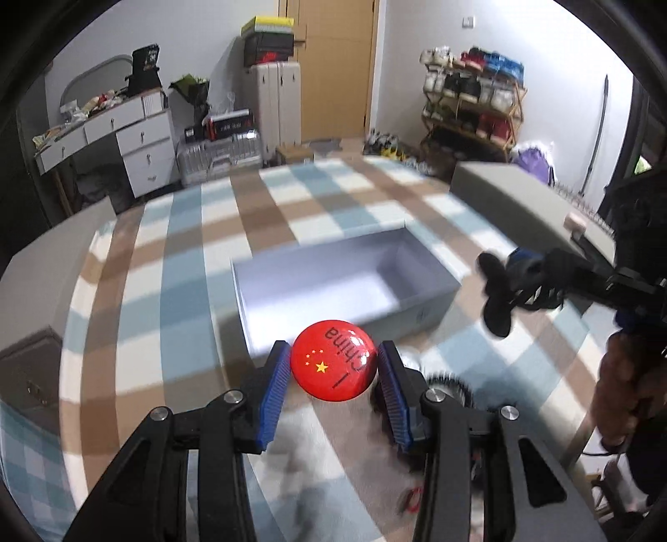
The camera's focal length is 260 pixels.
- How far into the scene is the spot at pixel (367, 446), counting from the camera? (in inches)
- Roughly 6.5 inches from the viewpoint.
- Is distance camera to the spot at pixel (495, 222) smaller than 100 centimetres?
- Yep.
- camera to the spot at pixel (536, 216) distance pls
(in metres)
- Roughly 0.357 metres.
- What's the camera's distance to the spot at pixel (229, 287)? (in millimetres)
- Looks like 270 millimetres.
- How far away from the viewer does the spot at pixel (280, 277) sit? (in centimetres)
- That's 24.6 centimetres.
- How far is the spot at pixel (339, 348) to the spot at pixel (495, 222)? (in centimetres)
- Estimated: 49.6 centimetres.
